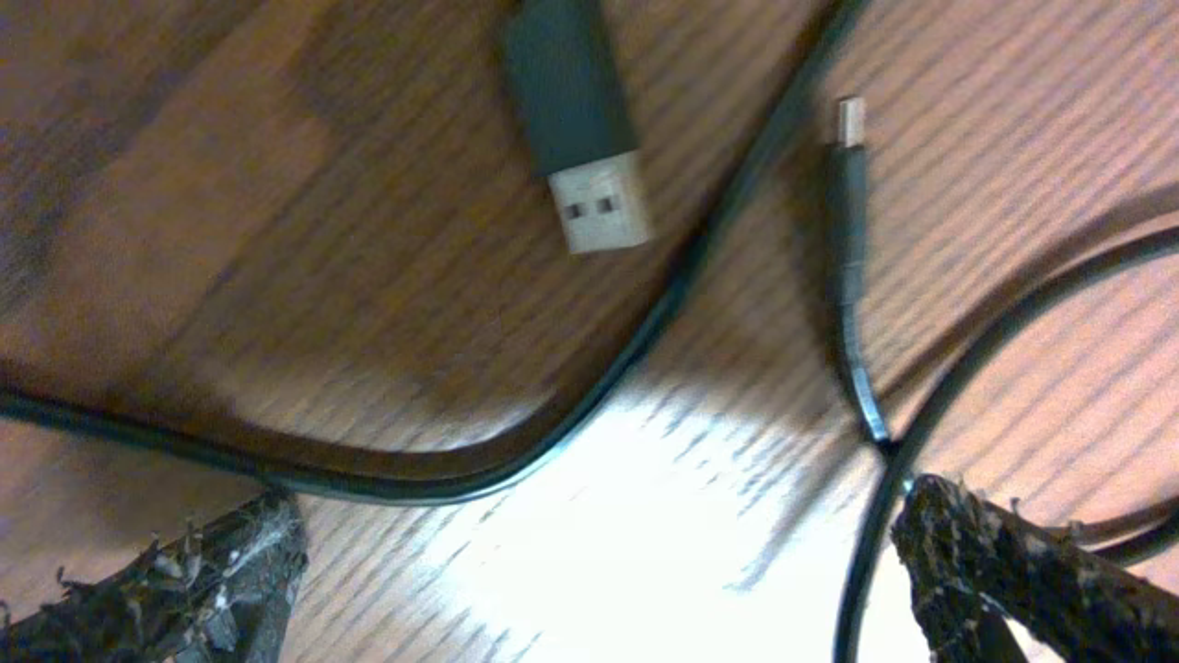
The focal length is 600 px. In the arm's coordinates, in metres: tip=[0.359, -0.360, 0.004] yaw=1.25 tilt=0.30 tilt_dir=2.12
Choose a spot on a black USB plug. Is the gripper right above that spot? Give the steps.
Black USB plug: pixel (559, 54)
Going straight down, the gripper lands at: (569, 511)
Error right in the picture ~ -0.003 m
Error up in the picture ~ 0.074 m
Picture right, in the arm's axes = (cos(yaw), sin(yaw)) = (cos(1.25), sin(1.25)) = (0.315, 0.949)
Picture up, in the arm's axes = (-sin(yaw), cos(yaw)) = (-0.949, 0.315)
Move = error right * picture right + error up * picture up = -0.003 * (0.315, 0.949) + 0.074 * (-0.949, 0.315) = (-0.071, 0.020) m
Goal = tip + move = (0.359, -0.360) + (-0.071, 0.020) = (0.288, -0.340) m
Distance to move = sqrt((-0.071)**2 + 0.020**2) = 0.074 m
Lined up (within 0.02 m)? 0.074 >= 0.02, so no
